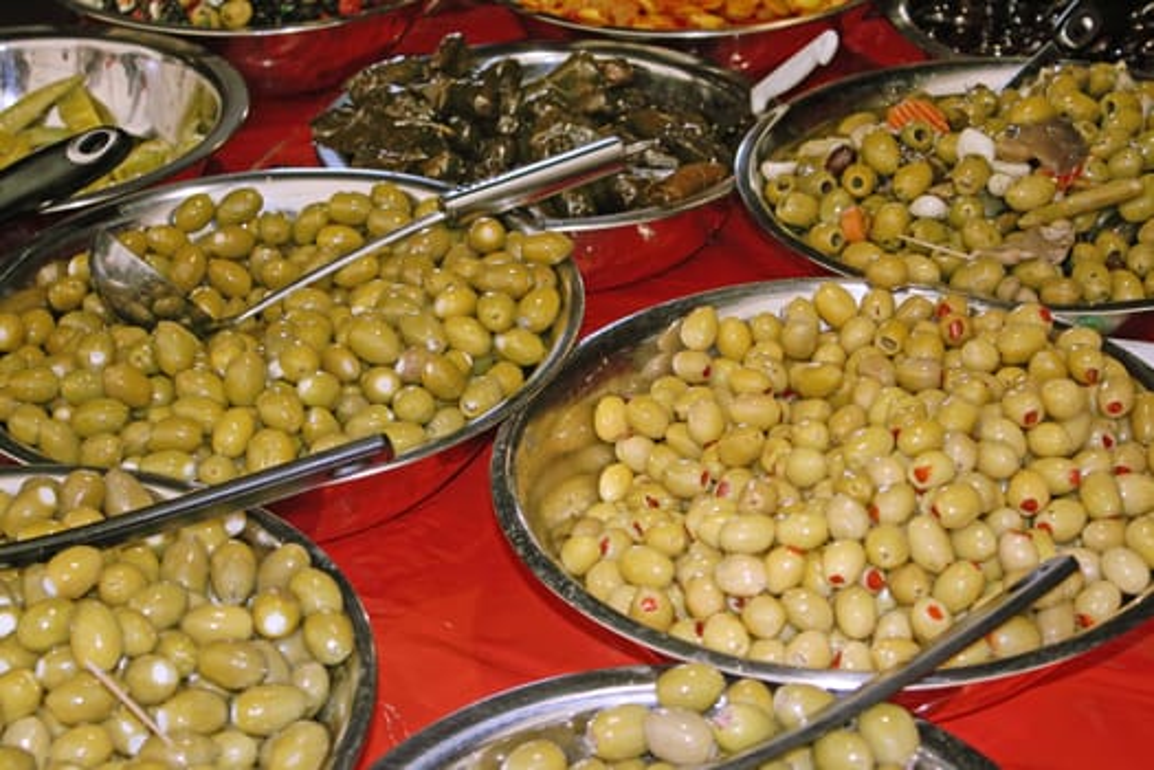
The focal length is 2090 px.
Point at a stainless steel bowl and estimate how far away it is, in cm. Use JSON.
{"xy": [647, 225], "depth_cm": 131.1}
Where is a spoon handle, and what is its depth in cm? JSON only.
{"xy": [478, 203], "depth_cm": 125.9}
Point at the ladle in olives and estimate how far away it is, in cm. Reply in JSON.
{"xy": [451, 207], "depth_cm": 126.1}
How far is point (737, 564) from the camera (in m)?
1.058
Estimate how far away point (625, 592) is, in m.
1.073
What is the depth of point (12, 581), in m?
1.037
